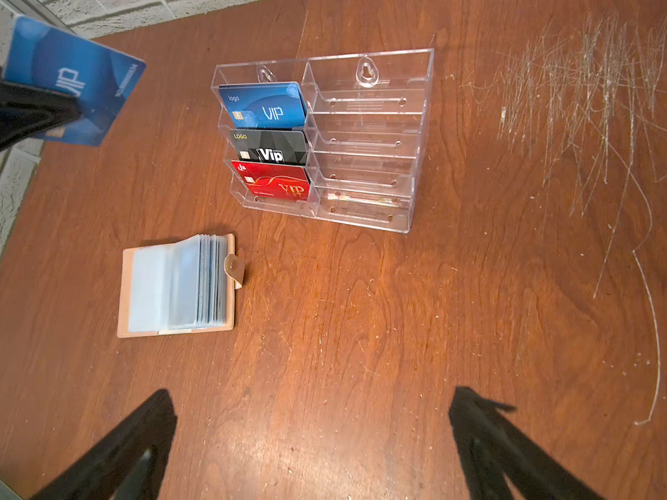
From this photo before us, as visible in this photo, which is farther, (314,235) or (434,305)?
(314,235)

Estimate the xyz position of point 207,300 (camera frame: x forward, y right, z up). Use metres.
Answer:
(0.298, -0.138, -0.051)

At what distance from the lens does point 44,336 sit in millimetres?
399

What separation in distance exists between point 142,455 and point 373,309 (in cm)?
22.0

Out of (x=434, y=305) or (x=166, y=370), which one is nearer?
(x=434, y=305)

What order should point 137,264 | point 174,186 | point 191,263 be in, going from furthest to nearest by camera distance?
1. point 174,186
2. point 137,264
3. point 191,263

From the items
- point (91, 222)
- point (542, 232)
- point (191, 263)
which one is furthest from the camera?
point (91, 222)

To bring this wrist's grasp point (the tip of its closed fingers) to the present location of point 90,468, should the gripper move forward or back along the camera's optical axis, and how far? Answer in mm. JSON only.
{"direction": "back", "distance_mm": 37}

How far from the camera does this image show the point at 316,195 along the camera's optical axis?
0.309 meters

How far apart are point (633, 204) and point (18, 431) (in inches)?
29.66

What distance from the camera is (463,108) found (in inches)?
11.43

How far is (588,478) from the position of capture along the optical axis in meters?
0.212

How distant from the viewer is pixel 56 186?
0.471 meters

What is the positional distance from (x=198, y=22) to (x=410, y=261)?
499 millimetres

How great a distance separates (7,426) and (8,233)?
0.350 metres

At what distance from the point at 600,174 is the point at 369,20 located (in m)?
0.288

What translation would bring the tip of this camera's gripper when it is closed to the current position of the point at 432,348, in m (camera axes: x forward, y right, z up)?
(0.158, 0.091, -0.031)

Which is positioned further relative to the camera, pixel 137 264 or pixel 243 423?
pixel 137 264

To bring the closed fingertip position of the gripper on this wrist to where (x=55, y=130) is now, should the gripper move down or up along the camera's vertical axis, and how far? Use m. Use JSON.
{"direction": "up", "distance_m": 0.118}

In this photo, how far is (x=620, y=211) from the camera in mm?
240

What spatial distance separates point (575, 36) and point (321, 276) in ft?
1.053

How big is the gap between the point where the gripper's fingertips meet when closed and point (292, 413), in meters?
0.208

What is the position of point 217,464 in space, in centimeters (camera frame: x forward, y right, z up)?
(28.4, -12.1, -20.6)

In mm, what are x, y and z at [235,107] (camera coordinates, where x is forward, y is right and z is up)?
(276, -101, 135)

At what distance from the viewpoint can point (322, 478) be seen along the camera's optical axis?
0.256 m

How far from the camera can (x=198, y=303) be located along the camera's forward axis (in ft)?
0.969

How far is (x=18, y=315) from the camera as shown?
42.8cm
